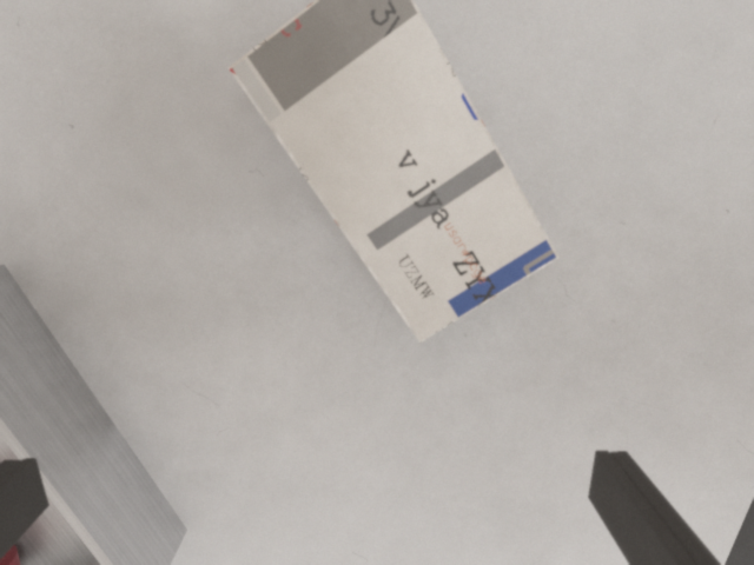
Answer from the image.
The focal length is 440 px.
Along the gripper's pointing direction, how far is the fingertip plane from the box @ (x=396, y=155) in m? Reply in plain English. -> Only counting the approach direction, the box @ (x=396, y=155) is forward of the fingertip plane by 0.046 m.
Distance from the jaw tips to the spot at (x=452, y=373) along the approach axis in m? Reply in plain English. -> In the pointing direction, the distance still to close between the jaws and the spot at (x=452, y=373) is 0.068 m.
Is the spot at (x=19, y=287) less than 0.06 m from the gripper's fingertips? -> no
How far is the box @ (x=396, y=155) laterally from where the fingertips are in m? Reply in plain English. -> The left/right displacement of the box @ (x=396, y=155) relative to the tool tip is 0.015 m right.
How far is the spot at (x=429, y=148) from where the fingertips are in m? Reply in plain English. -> The gap from the gripper tips to the spot at (x=429, y=148) is around 0.074 m.
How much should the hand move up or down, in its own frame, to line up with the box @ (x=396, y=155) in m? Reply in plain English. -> On the wrist cam picture, the box @ (x=396, y=155) is away from where the fingers aim, vertically, by 0.052 m up.
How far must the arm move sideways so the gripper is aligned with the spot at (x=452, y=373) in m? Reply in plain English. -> The arm's lateral step to align the jaws with the spot at (x=452, y=373) is 0.036 m right.
